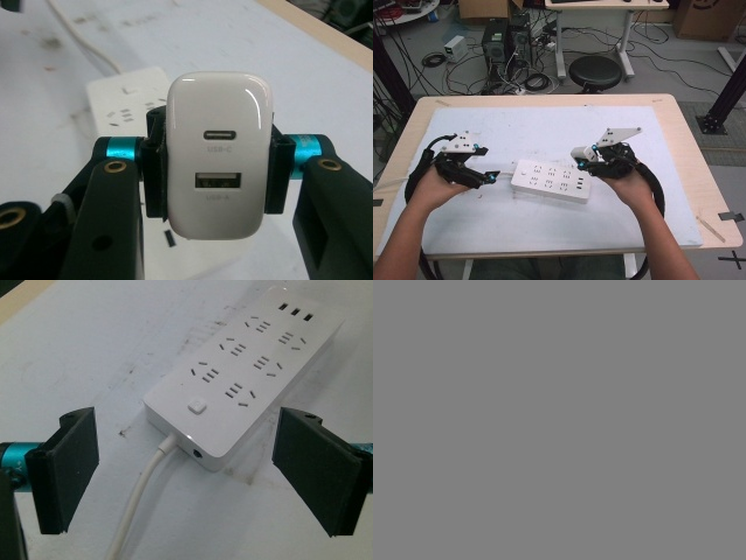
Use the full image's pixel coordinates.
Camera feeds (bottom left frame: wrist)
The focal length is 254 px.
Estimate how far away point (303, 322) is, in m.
0.254
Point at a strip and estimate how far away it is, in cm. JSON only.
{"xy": [241, 367], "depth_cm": 22.9}
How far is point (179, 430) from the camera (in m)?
0.200
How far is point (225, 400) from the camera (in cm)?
21.2
